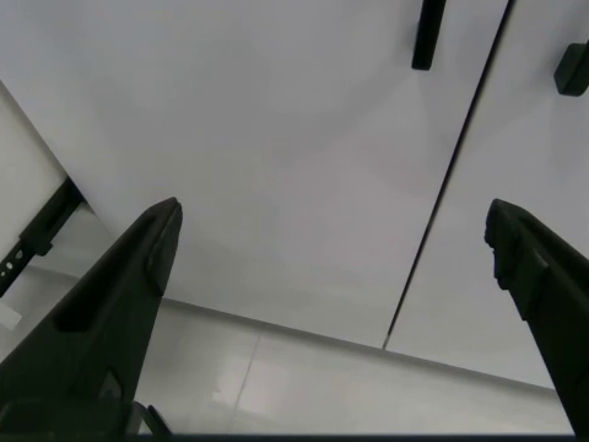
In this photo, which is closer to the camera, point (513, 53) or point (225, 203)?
point (513, 53)

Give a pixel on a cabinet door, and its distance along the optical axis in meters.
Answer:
(285, 146), 0.321 meters

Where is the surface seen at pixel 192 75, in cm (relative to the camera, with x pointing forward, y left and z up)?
(29.4, 7.4, 10.6)

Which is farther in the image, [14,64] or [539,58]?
[14,64]

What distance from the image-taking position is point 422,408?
59.6 centimetres

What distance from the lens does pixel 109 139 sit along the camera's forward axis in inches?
15.42

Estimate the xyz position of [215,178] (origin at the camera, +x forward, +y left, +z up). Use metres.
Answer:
(0.382, 0.075, 0.040)

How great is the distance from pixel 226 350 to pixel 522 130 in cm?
57.2

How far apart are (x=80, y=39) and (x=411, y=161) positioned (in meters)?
0.26

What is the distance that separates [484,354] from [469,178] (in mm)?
306

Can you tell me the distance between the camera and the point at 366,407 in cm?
60.7

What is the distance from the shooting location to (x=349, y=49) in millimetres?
242

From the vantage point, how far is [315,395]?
2.050ft

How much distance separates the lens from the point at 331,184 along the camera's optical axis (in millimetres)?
338

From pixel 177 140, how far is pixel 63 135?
144mm

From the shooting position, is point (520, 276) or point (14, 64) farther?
point (14, 64)

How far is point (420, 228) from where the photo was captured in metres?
0.35

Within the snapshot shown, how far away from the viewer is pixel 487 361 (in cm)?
50.7
